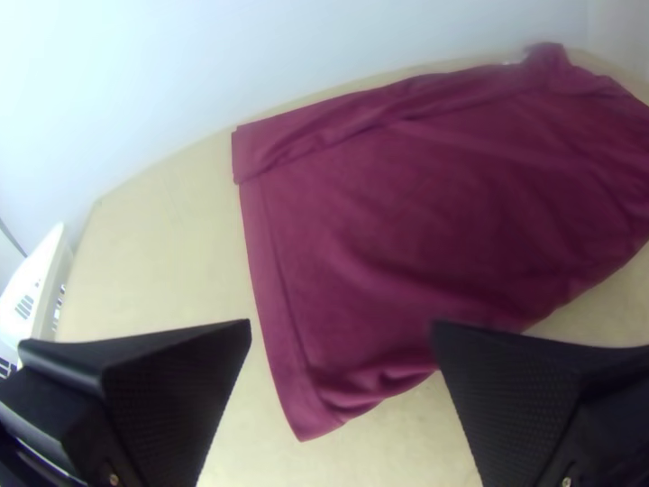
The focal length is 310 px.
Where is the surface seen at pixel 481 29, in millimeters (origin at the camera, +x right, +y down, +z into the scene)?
(376, -529, 555)

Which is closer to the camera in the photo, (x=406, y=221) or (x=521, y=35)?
(x=406, y=221)

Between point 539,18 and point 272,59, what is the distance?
77.8cm

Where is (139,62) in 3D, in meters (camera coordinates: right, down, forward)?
(-0.329, -0.318, 0.407)

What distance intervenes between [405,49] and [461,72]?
0.209m

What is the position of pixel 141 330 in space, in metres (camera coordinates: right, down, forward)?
(-0.151, 0.070, 0.217)

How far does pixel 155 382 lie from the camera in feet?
0.173

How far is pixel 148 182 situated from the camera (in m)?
0.398

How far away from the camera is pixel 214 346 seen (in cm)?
7.9

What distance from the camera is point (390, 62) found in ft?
1.866

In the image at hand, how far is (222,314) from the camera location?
0.689 feet

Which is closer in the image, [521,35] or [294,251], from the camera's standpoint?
[294,251]

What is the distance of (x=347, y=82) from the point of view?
0.573 meters

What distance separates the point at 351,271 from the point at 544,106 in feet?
1.114

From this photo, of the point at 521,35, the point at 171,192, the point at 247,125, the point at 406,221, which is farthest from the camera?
the point at 521,35

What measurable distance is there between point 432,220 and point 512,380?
0.174 meters

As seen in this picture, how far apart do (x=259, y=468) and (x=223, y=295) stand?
127 mm

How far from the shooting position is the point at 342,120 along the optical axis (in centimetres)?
34.2

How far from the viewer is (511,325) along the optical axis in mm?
150

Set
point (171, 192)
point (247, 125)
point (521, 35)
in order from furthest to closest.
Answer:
point (521, 35), point (247, 125), point (171, 192)

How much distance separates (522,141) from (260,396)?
12.86 inches

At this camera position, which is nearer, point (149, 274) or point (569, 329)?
point (569, 329)

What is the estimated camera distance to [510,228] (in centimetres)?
19.7
